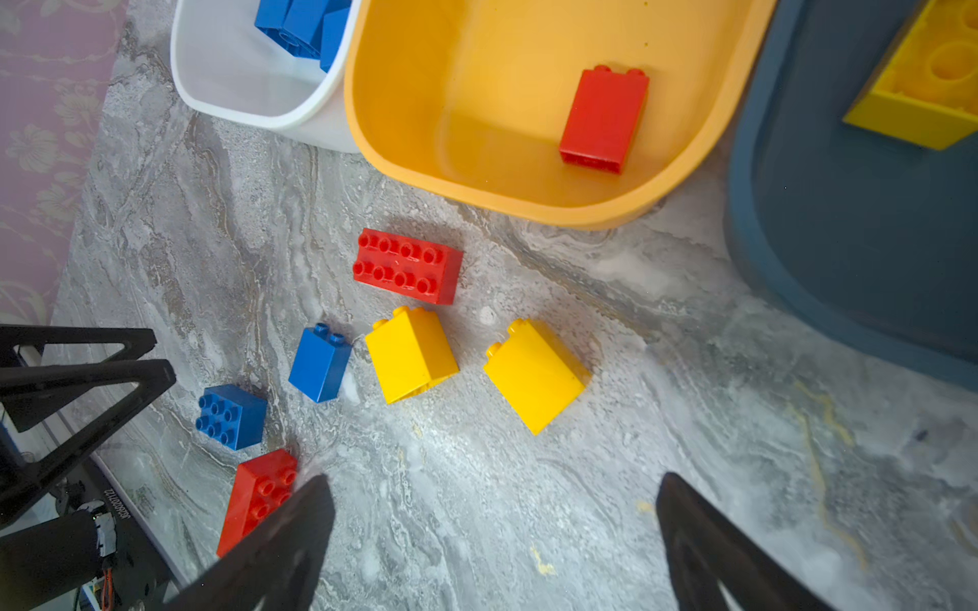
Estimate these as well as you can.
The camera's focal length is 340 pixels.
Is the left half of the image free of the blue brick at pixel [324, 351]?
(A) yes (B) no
B
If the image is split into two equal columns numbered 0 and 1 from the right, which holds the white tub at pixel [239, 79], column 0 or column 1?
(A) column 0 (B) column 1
B
